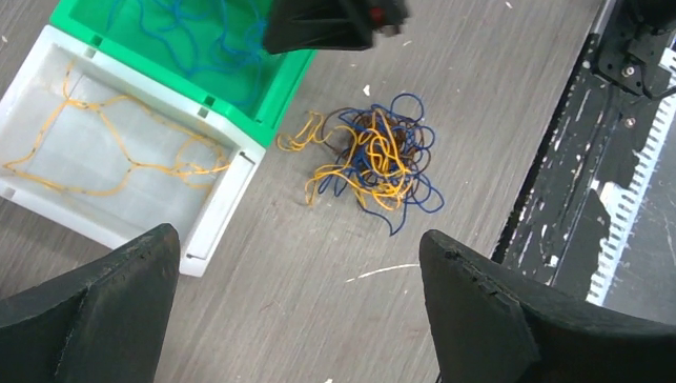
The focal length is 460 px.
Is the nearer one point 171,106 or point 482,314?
point 482,314

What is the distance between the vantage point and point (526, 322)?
80 millimetres

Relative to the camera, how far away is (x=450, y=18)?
18.35 inches

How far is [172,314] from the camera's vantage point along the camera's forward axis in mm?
392

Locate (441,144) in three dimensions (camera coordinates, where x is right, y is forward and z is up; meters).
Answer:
(0.102, 0.461, 0.047)

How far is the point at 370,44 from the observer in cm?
26.4

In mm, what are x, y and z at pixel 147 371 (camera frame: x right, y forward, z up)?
(-51, 118, -48)

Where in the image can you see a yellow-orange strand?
(111,149)

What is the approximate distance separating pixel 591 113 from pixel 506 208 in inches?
5.77

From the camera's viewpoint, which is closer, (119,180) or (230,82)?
(119,180)

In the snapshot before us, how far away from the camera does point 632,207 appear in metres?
0.516

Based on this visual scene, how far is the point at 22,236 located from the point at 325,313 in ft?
0.892

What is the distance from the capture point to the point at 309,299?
1.394 ft

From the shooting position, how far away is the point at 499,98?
47.9 centimetres

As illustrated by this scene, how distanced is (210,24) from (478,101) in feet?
0.903

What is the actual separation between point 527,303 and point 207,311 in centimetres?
36.0

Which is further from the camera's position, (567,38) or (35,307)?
(567,38)

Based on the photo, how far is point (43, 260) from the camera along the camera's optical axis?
0.365 metres
